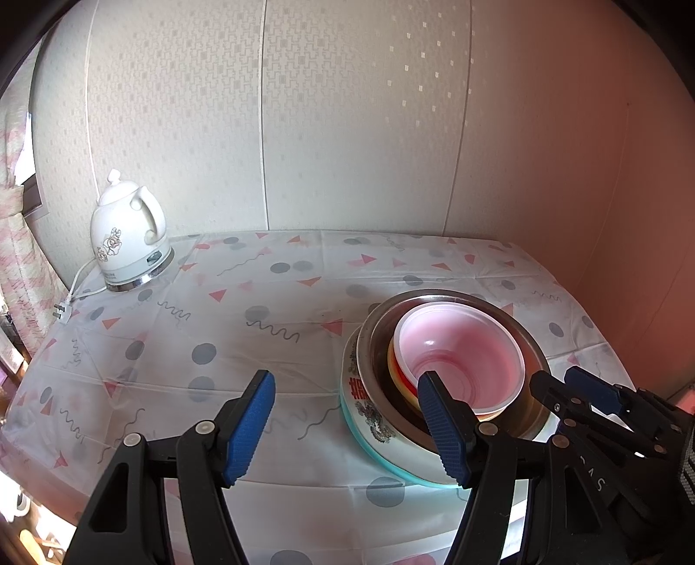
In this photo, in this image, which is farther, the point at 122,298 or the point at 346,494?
the point at 122,298

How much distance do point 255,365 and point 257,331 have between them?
49mm

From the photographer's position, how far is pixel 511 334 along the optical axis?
0.750ft

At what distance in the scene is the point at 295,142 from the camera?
16.22 inches

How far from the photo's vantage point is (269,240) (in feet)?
1.552

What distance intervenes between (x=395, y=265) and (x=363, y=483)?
32.9 centimetres

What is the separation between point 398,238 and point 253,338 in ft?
1.127

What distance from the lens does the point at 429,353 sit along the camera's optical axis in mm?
247

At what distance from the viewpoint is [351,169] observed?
46.3 cm

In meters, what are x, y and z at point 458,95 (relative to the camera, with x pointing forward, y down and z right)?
(0.374, -0.414, 0.225)

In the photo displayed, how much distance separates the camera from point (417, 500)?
0.163 meters

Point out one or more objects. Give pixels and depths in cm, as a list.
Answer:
- patterned tablecloth [260, 313]: 32.2 cm
- steel bowl [373, 352]: 19.9 cm
- pink plastic bowl [460, 352]: 24.5 cm
- white decorated plate [365, 413]: 19.2 cm
- white electric kettle [128, 232]: 30.3 cm

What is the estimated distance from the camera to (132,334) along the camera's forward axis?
27.1cm

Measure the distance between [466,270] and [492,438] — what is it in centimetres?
41.1

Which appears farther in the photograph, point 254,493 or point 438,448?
point 254,493

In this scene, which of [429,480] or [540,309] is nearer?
[429,480]

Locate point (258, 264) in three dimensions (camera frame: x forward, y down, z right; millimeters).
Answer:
(408, -64, -139)

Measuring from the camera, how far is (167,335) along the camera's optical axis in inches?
10.96
